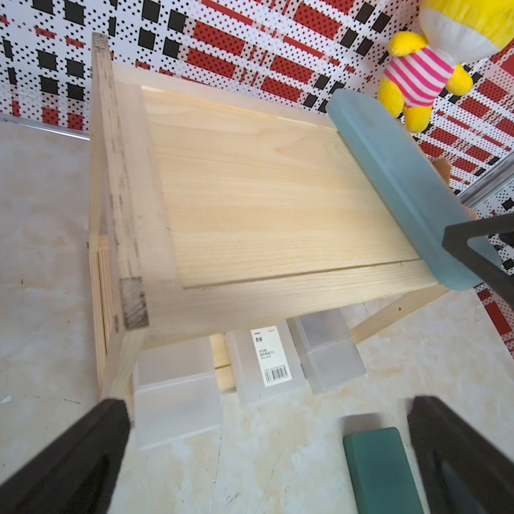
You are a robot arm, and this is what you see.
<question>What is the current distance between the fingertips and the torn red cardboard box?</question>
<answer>not visible</answer>
